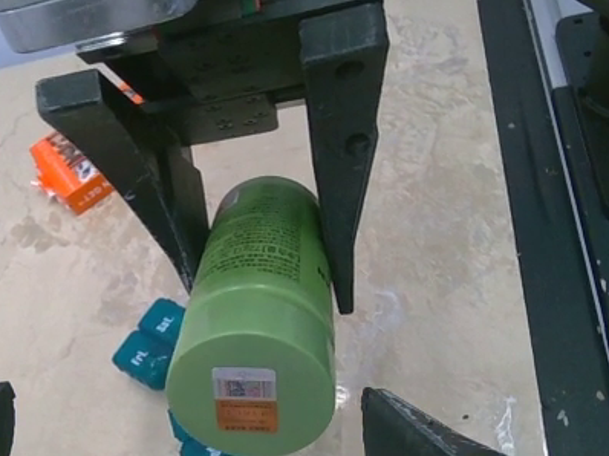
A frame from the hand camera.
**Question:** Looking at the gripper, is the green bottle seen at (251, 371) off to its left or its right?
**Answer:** right

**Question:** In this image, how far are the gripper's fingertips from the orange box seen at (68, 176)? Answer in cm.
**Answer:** 42.3

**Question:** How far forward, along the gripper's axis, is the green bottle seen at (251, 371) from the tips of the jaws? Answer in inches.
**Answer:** 0.6

